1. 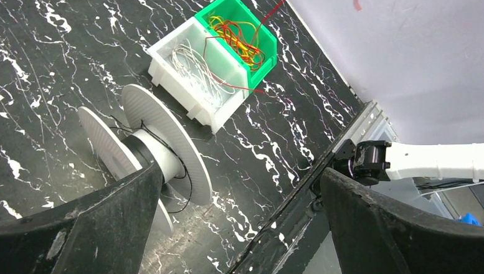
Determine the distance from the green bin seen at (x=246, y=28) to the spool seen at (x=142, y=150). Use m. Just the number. 0.378
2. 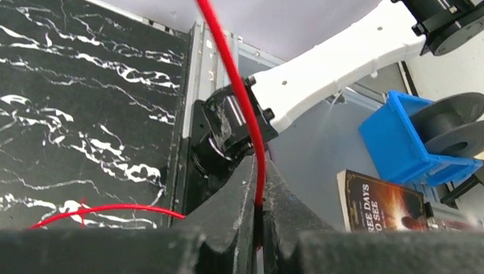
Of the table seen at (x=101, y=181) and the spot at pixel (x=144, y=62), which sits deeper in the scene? spot at pixel (x=144, y=62)
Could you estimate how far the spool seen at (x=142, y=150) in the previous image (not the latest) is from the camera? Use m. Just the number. 0.335
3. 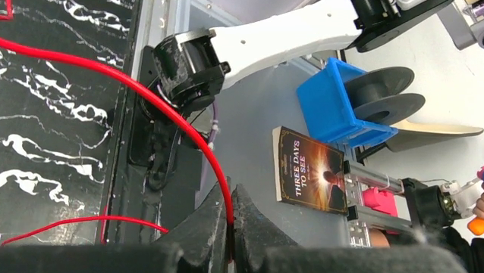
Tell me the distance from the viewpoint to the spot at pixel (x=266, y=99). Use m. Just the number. 0.677
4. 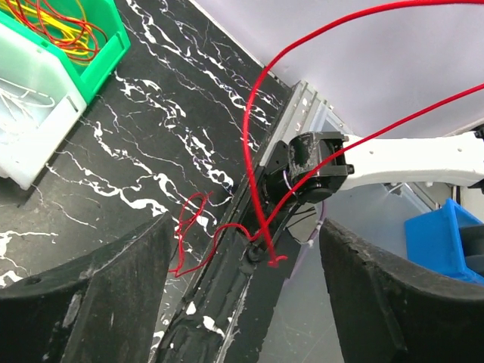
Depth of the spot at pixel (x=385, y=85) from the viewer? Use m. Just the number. 0.632
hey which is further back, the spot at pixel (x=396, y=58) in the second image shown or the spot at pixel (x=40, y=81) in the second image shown spot at pixel (x=40, y=81) in the second image shown
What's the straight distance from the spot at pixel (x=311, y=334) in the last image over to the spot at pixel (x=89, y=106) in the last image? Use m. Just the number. 0.444
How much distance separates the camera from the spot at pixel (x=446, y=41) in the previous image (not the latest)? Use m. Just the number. 2.270
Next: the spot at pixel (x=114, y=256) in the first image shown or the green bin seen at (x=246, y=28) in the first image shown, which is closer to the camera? spot at pixel (x=114, y=256) in the first image shown
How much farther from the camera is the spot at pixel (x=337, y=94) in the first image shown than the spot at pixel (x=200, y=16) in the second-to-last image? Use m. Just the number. 0.108
